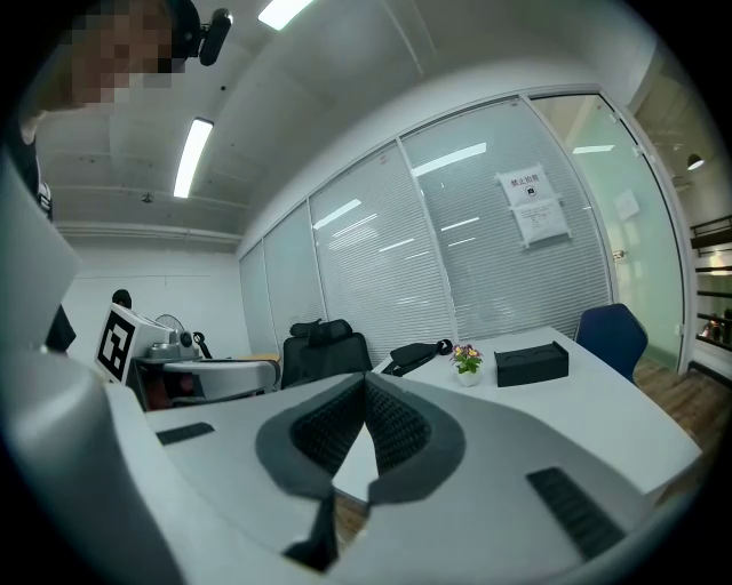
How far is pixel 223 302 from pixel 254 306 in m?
0.733

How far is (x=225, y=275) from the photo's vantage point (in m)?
2.661

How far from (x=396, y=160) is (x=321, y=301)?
1380 mm

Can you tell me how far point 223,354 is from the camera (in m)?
2.349

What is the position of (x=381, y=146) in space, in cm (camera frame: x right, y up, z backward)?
(12.7, 121.2, -120.7)

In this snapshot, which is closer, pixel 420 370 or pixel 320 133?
pixel 420 370

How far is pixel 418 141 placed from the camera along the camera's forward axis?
1060 mm

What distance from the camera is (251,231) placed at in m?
2.475

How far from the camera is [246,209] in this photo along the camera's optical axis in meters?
2.631

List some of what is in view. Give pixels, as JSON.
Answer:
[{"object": "notice", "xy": [534, 208]}]

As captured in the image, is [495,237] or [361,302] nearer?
[495,237]

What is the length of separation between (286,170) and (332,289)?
1.824 m

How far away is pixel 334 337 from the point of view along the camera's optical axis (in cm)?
130.6

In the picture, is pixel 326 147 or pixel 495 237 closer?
pixel 495 237

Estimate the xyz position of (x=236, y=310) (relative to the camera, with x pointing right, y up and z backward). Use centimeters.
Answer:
(-235.3, -36.0, -268.6)

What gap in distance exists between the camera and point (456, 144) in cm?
91.4

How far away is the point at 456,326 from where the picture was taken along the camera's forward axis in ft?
3.286

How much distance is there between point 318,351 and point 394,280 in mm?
774
